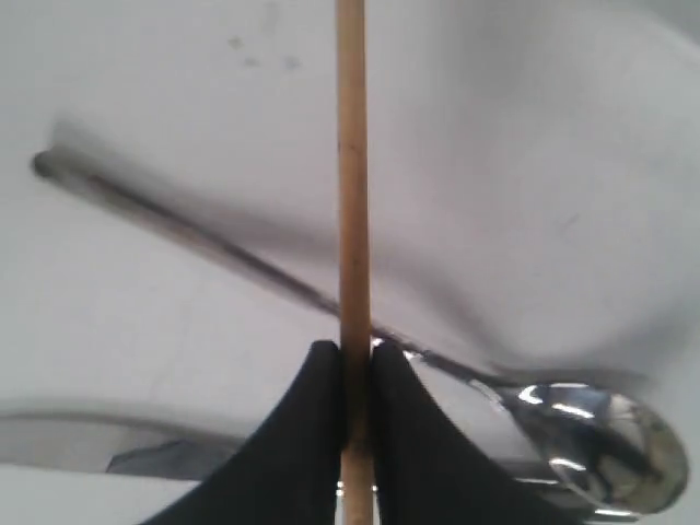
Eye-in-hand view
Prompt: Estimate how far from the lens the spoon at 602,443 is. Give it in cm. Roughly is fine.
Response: I'd estimate 15 cm.

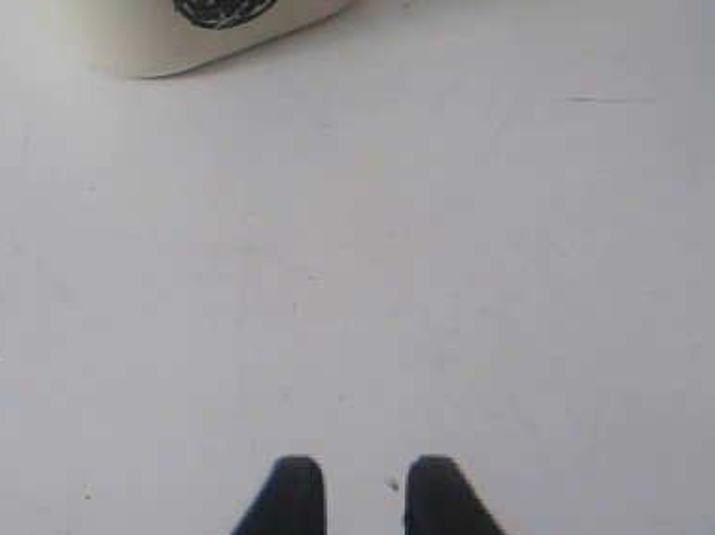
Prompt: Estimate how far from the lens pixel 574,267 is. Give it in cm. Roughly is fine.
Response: I'd estimate 32 cm.

